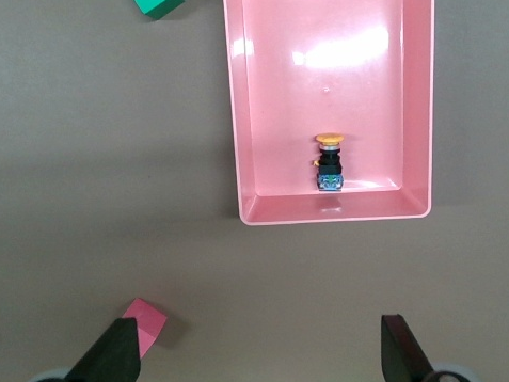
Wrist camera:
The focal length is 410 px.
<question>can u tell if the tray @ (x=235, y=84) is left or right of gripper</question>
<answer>Left for the tray @ (x=235, y=84).</answer>
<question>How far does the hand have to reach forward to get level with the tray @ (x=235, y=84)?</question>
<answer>About 36.8 centimeters along the axis.</answer>
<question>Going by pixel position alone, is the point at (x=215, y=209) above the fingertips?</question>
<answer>Yes.</answer>
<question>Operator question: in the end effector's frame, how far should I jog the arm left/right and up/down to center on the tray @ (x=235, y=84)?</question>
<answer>You'd move 5.0 centimeters to the left and 12.6 centimeters up.</answer>
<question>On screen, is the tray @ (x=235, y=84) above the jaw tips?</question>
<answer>Yes.</answer>
